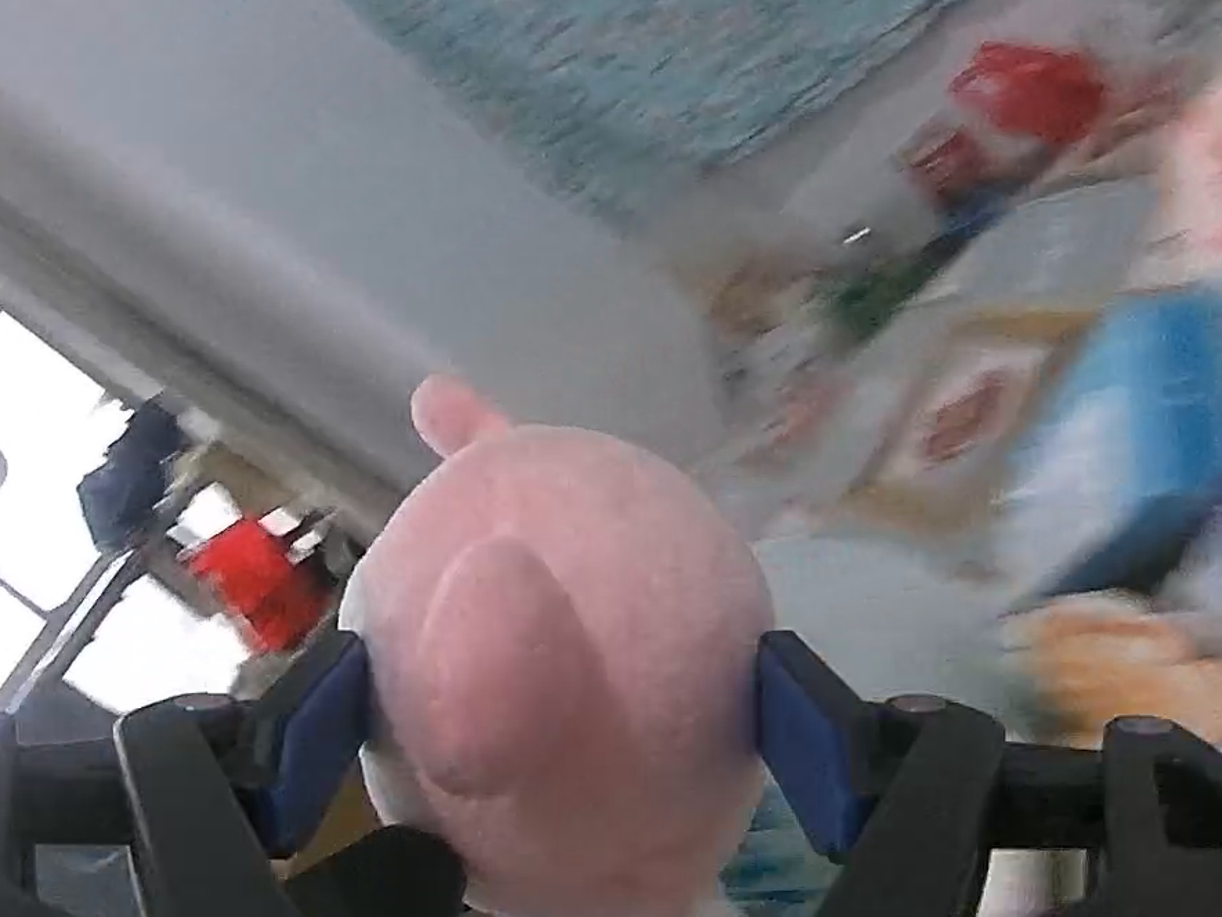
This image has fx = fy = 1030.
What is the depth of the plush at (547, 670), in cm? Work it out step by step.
Physical size ≈ 5.3 cm
Opposite edges: (344, 627), (753, 714)
Apparent size = √((753 − 344)² + (714 − 627)²) = 418 px
Depth = focal length × physical size ÷ apparent size = 1030 × 5.3 ÷ 418 = 13.1 cm
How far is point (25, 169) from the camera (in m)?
2.26
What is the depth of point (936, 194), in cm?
179.3
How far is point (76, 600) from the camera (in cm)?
291.6
